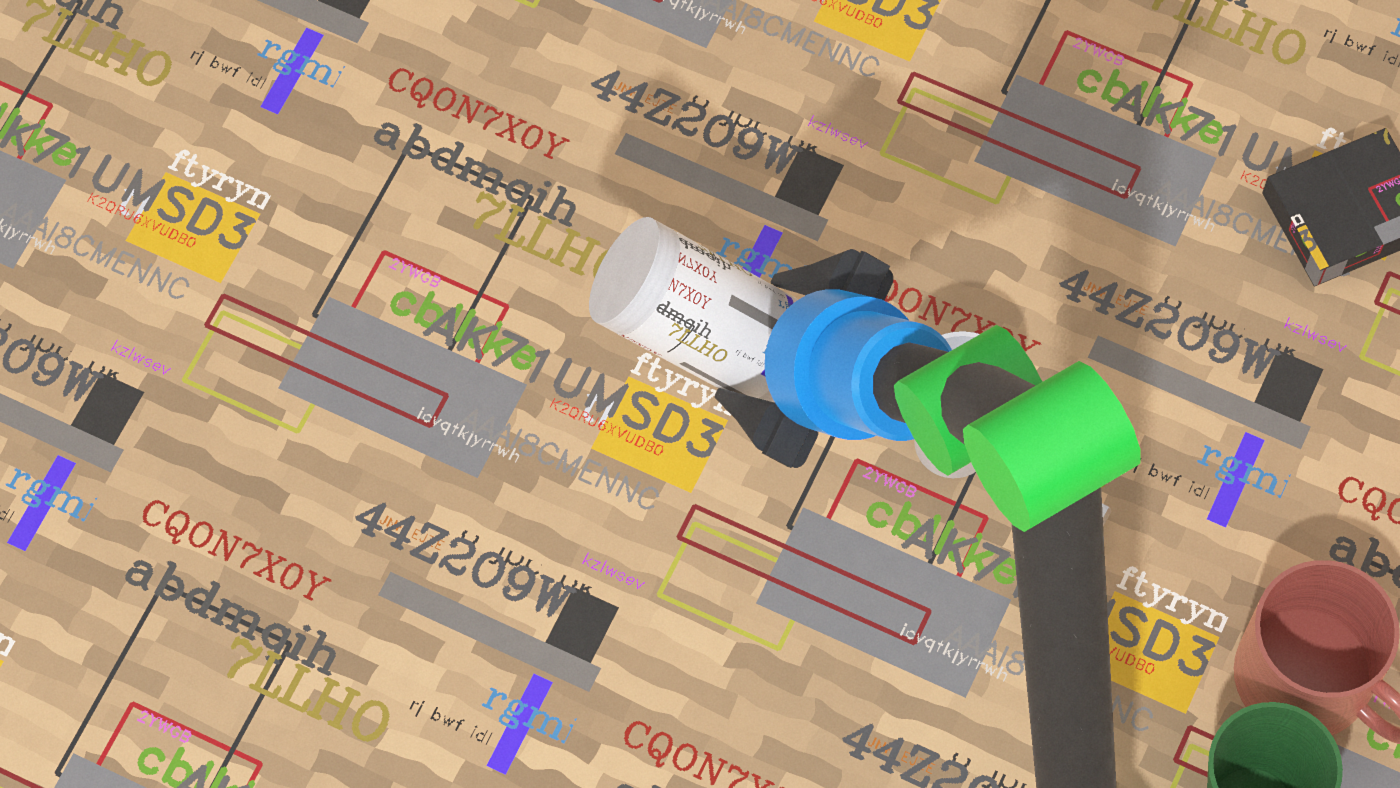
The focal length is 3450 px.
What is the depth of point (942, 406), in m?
1.723
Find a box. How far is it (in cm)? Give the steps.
Location: (1340, 206)
Edges: (1323, 153), (1368, 263)
Span in the image = √((1368 - 1323)² + (263 - 153)²) = 119 px
Actual span ≈ 7.8 cm
Distance = focal length × actual span / span in the image = 3450 × 7.8 / 119 = 226.1 cm
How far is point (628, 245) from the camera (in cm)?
197.3
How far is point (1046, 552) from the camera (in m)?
1.592
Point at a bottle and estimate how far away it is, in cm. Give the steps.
Location: (688, 306)
Edges: (603, 259), (766, 346)
Span in the image = √((766 - 603)² + (346 - 259)²) = 185 px
Actual span ≈ 10.7 cm
Distance = focal length × actual span / span in the image = 3450 × 10.7 / 185 = 199.5 cm
